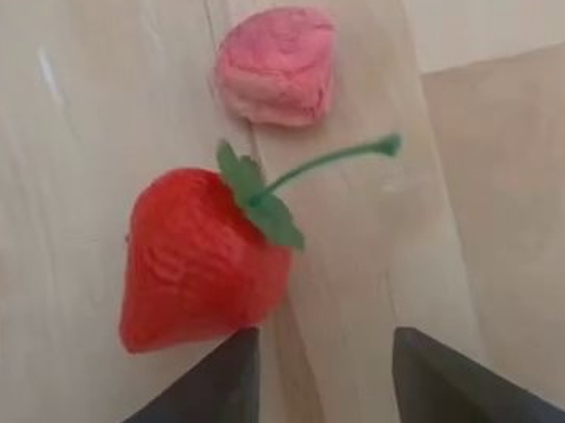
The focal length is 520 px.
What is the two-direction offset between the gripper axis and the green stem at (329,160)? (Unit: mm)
right by 1 mm, up by 31 mm
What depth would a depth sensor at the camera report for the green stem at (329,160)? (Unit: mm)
136 mm
